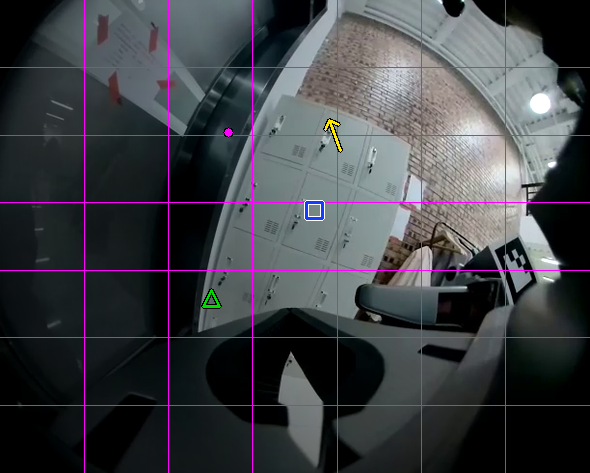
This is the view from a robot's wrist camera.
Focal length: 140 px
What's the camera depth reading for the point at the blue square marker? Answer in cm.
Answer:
~78.0 cm
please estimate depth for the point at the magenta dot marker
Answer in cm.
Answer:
~56.8 cm
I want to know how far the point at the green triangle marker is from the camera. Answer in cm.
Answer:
~82.2 cm
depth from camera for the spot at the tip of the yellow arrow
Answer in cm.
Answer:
~73.6 cm
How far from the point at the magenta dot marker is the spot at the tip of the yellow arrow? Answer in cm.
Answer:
~59.2 cm
